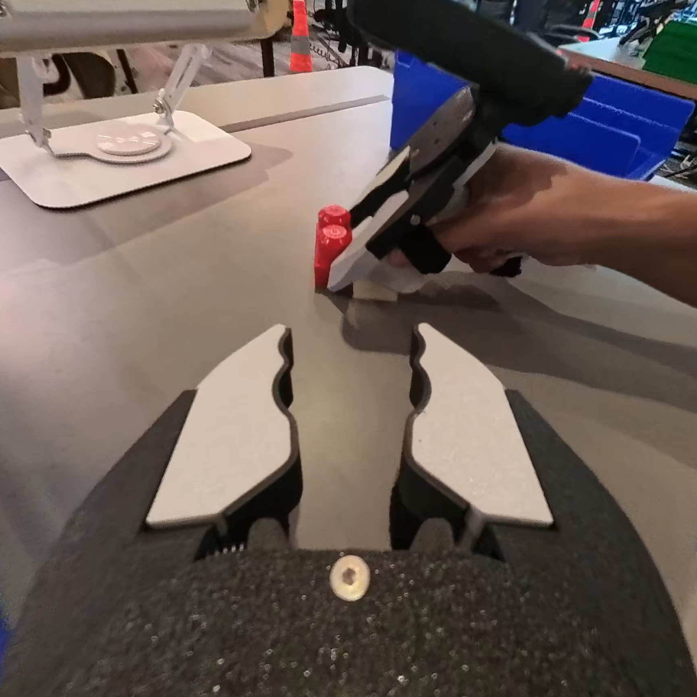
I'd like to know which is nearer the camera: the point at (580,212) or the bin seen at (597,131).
the point at (580,212)
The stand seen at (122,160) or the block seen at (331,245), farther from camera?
the stand
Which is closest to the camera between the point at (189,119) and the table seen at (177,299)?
the table seen at (177,299)
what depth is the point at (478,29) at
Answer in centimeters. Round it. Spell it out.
fifteen centimetres
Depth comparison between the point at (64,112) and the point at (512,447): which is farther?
the point at (64,112)
